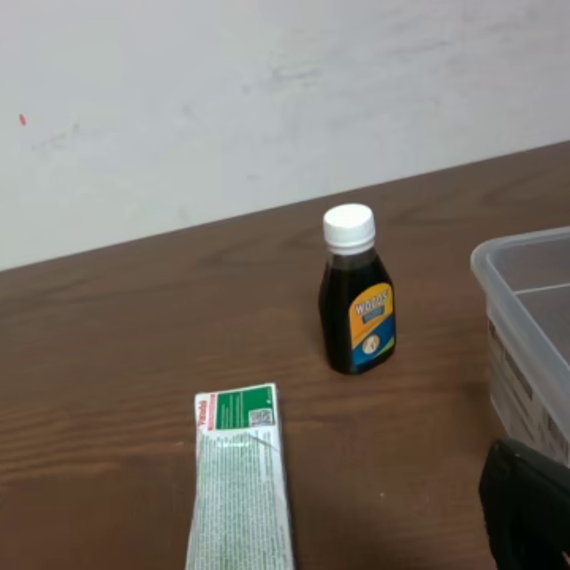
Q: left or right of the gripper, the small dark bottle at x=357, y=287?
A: Looks like right.
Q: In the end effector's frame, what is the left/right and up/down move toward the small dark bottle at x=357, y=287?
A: You'd move 3.2 in right and 2.6 in down.
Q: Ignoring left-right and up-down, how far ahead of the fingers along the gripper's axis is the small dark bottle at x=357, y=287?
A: Estimated 8.4 in.
